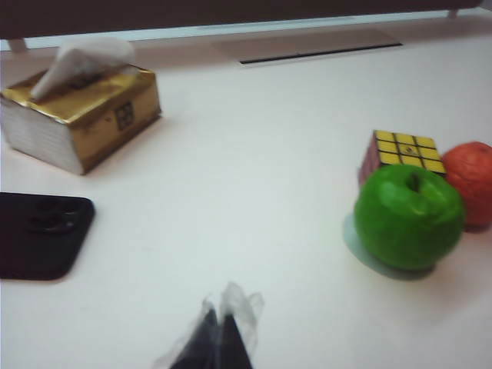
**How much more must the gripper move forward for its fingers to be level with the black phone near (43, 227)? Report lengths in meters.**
around 0.162 meters

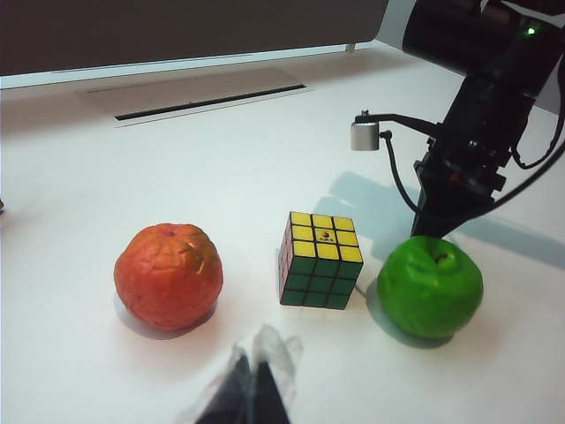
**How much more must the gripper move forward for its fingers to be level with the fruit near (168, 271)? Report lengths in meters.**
around 0.144 meters

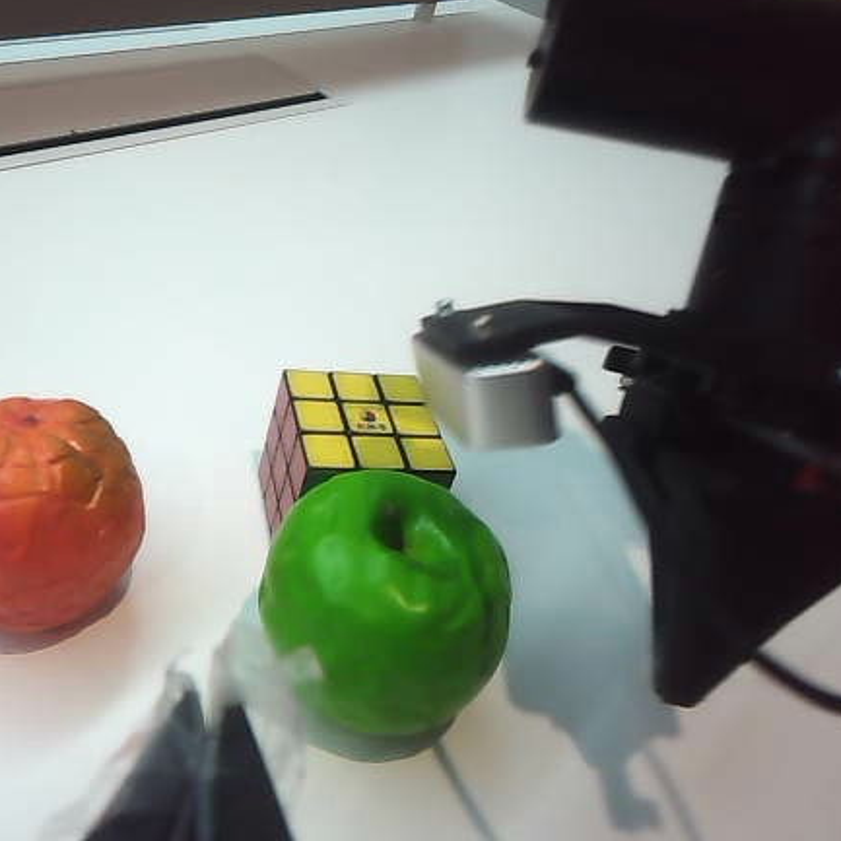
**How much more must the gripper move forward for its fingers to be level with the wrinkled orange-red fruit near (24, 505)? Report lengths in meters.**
around 0.143 meters

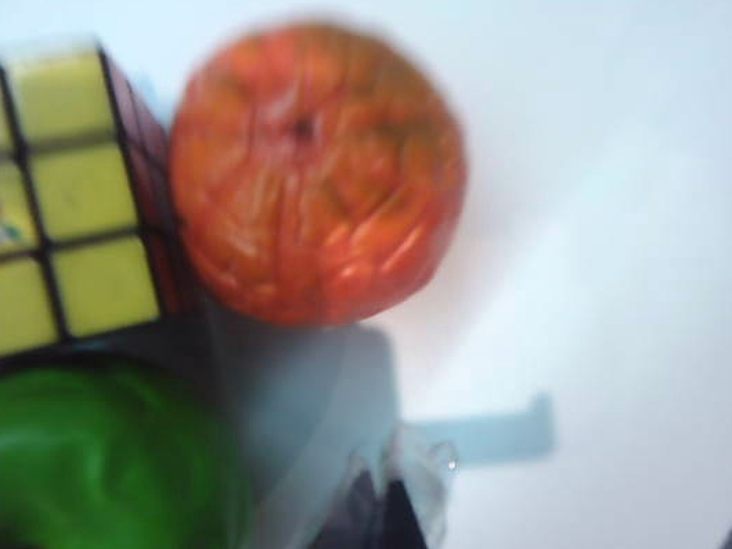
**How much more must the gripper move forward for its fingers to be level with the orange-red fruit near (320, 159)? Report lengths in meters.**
around 0.053 meters

